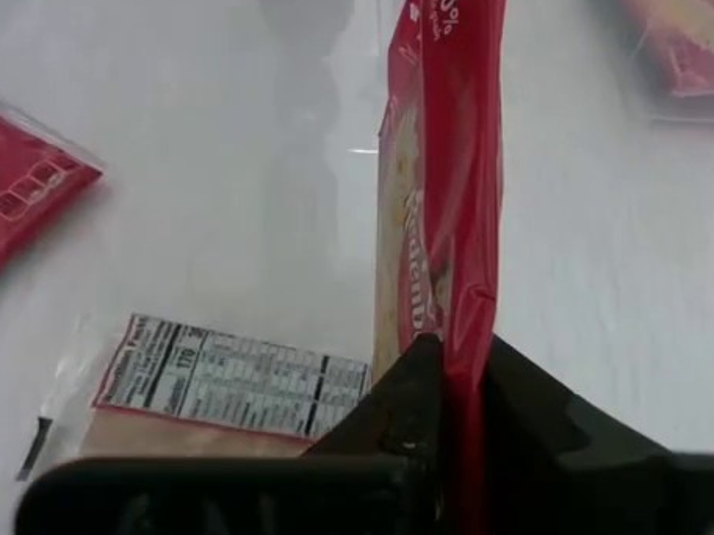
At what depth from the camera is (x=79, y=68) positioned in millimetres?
276

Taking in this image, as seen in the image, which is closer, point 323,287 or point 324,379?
point 324,379

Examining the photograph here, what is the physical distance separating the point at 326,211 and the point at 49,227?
0.123 meters

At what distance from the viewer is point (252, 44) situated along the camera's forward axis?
296mm

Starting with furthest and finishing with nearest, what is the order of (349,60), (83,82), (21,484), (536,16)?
(536,16) → (349,60) → (83,82) → (21,484)

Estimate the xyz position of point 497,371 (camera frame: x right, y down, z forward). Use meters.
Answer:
(0.023, 0.017, 0.082)

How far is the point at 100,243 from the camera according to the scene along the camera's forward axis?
0.233 meters

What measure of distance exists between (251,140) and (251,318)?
98 millimetres

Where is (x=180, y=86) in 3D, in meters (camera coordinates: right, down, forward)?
(-0.094, -0.097, 0.278)

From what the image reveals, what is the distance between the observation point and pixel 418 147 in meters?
0.119

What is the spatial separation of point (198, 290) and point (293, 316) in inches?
1.70

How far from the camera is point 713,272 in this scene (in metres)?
0.256

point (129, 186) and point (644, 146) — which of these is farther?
point (644, 146)

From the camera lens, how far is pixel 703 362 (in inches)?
9.16

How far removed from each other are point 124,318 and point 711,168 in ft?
1.083

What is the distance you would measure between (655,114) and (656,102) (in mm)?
11

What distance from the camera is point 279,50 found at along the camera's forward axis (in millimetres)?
297

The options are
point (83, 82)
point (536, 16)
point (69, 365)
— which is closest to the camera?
point (69, 365)

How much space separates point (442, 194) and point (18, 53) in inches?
10.85

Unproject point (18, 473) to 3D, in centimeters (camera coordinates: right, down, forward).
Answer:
(-12.1, 7.4, 19.0)

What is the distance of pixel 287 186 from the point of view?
0.256m

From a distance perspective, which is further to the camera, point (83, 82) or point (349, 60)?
point (349, 60)

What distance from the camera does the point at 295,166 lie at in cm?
26.2
